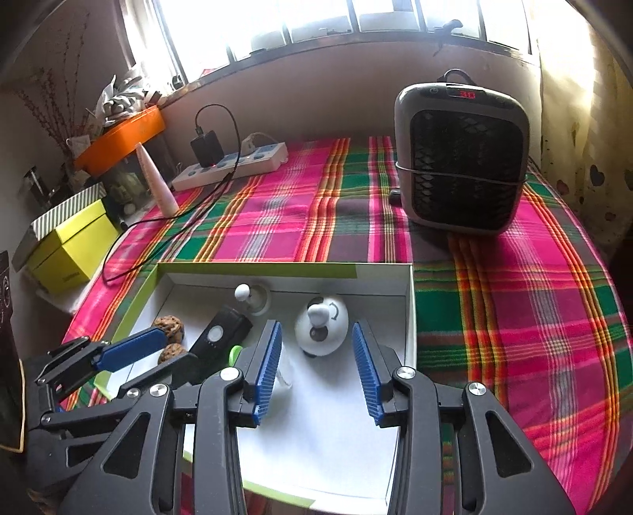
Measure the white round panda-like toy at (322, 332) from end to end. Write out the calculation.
Physical size ≈ 3.9 cm
Edges: (319, 296), (324, 355)
Apparent size = sqrt((324 - 319)^2 + (355 - 296)^2) = 59 px
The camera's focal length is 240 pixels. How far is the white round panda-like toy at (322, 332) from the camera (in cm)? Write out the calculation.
Distance = focal length * physical size / apparent size = 240 * 3.9 / 59 = 15.9 cm
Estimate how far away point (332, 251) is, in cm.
22.3
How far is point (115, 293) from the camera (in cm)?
26.6
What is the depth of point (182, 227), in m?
0.331
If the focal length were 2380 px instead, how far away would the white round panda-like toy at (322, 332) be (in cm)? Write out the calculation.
Distance = focal length * physical size / apparent size = 2380 * 3.9 / 59 = 157.3 cm
